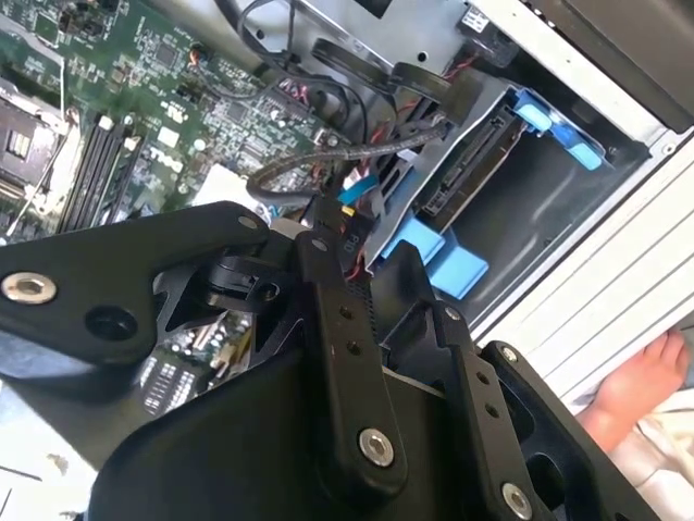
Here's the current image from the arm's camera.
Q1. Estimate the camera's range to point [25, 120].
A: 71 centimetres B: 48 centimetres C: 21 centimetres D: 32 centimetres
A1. D

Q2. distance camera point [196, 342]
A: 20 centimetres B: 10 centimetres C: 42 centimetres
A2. C

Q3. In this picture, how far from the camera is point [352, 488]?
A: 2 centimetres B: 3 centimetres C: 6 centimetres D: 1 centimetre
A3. C

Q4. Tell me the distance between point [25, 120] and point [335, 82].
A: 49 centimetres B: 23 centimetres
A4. B

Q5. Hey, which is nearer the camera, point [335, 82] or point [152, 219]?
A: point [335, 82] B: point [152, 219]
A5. B

